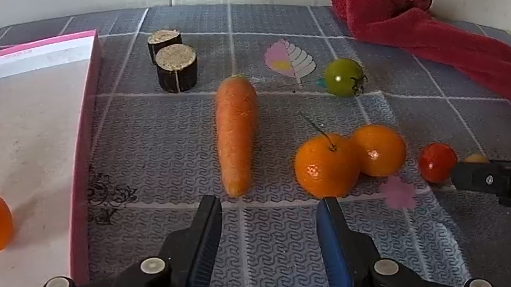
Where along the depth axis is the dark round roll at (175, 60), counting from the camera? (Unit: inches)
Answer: About 9.7 inches.
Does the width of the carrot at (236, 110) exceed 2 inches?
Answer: No.
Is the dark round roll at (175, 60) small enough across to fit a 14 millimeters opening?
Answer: No.
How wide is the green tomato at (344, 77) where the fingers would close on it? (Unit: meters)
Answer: About 0.034 meters.
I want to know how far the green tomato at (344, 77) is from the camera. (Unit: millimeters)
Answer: About 253 millimeters.
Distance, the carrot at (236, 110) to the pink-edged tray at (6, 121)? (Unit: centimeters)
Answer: About 20.2 centimeters.
